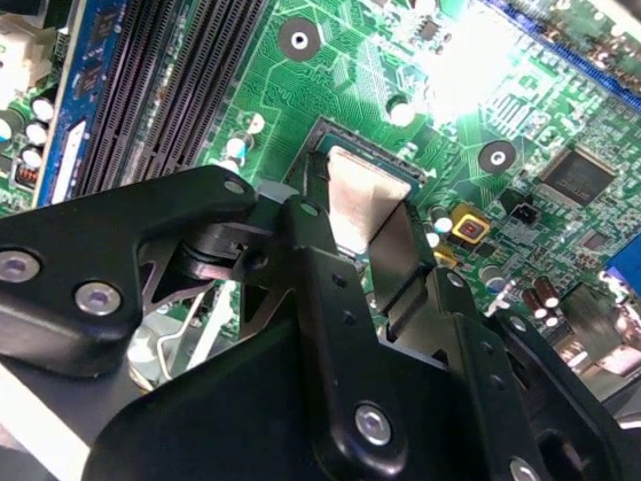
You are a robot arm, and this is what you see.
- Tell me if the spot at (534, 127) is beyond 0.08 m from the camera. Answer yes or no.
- Yes
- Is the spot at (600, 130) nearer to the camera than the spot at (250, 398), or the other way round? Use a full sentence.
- Of the spot at (250, 398) and the spot at (600, 130), the lower depth value goes to the spot at (250, 398).
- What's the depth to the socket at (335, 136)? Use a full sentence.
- The socket at (335, 136) sits 0.145 m from the camera.
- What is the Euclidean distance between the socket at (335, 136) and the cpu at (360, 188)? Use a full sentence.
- The distance from the socket at (335, 136) to the cpu at (360, 188) is 0.019 m.
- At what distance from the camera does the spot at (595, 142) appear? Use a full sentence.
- The spot at (595, 142) is at a depth of 0.148 m.
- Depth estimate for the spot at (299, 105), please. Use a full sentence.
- From the lens, the spot at (299, 105) is about 0.142 m away.
